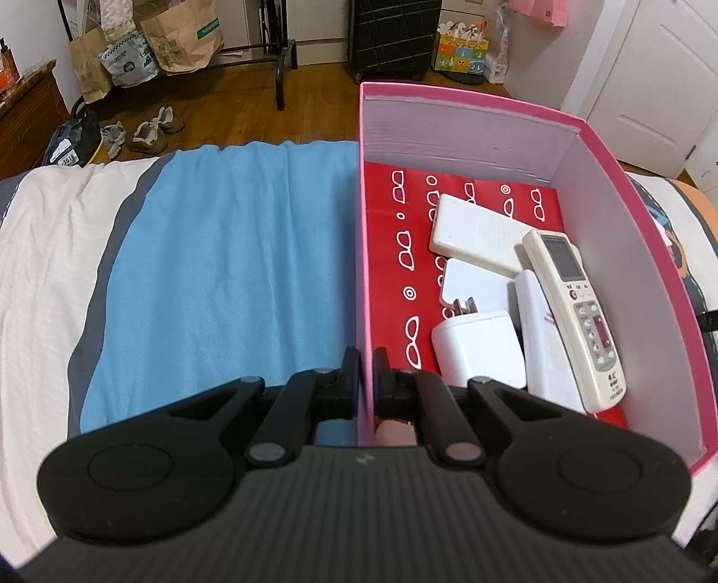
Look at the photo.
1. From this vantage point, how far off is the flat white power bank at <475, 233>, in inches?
The camera is 9.5 in from the flat white power bank at <475, 233>.
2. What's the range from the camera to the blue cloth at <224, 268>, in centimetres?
Roughly 25.9 cm.
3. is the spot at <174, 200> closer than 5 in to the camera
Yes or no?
no
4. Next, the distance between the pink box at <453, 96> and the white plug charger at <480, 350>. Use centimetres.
It comes to 18.4 cm.
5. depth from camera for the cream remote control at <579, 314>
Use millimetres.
Roughly 201 mm from the viewpoint.
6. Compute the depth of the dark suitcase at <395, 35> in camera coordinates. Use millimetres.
I'd say 1078 mm.
